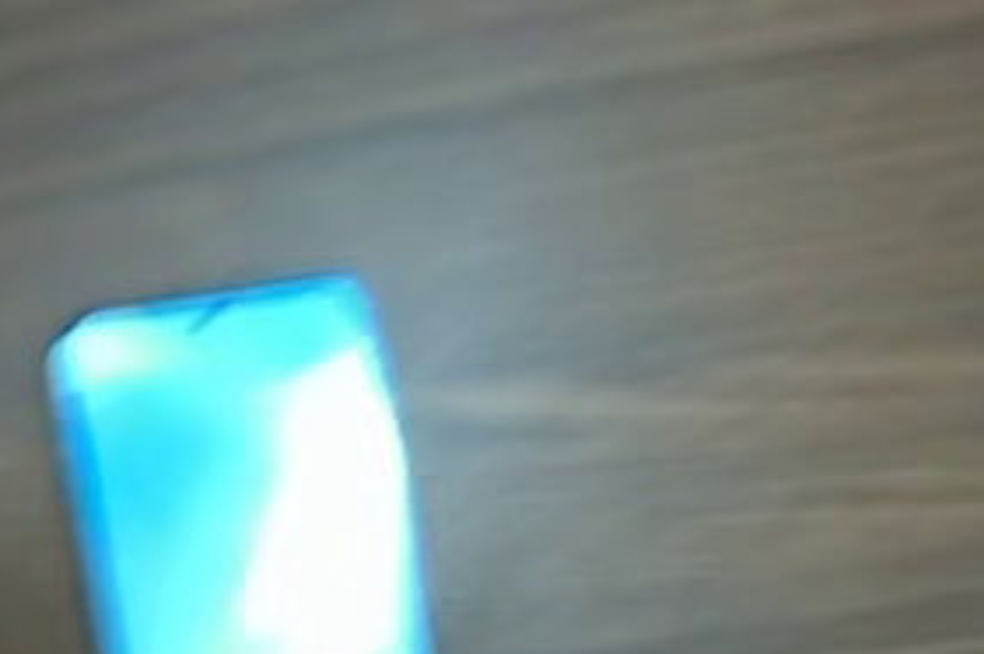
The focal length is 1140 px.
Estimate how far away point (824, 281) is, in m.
0.328
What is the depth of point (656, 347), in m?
0.315
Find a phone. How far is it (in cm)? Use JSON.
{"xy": [215, 386], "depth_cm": 28.0}
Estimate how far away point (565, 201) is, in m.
0.313
